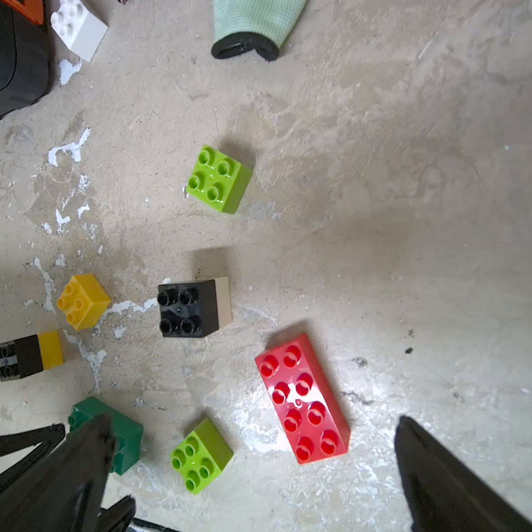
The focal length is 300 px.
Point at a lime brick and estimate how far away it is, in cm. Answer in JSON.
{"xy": [218, 181], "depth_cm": 19.4}
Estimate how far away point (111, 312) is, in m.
0.264
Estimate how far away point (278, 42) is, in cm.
17.7
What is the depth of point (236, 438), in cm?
21.9
